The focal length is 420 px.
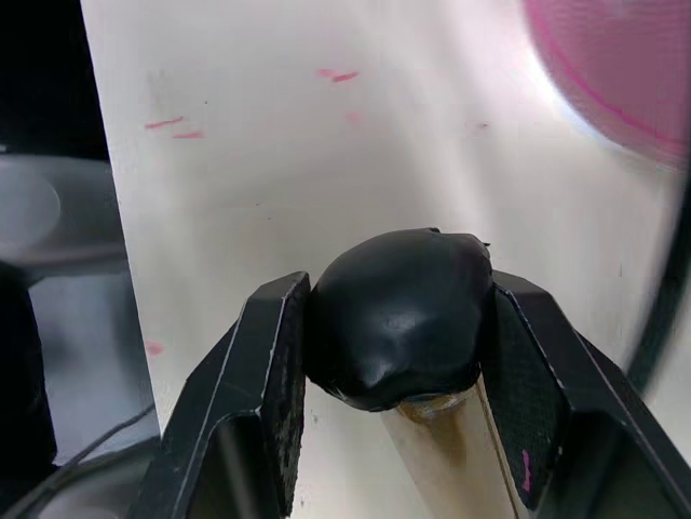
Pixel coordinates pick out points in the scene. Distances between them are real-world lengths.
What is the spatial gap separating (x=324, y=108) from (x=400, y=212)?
0.216 ft

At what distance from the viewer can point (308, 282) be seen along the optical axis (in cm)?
9.5

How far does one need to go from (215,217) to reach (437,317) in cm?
16.3

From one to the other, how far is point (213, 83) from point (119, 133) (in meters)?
0.056

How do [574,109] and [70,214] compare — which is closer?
[574,109]

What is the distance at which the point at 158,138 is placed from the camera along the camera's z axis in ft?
0.719

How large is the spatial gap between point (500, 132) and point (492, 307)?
6.00 inches

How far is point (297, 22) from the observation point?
8.62 inches

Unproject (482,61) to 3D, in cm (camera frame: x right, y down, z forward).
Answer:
(7.0, -10.0, 21.0)

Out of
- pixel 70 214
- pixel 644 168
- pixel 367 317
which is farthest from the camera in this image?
pixel 70 214

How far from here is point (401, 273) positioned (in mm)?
80

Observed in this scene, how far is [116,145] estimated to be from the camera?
0.220 metres

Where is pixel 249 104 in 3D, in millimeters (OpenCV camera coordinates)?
(-48, -80, 217)

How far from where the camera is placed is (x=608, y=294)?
19.2cm

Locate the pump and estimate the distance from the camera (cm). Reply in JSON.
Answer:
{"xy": [405, 325], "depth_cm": 7.5}

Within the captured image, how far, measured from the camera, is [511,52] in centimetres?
20.9

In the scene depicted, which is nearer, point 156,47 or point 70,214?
point 156,47

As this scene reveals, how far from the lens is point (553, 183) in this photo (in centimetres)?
20.2
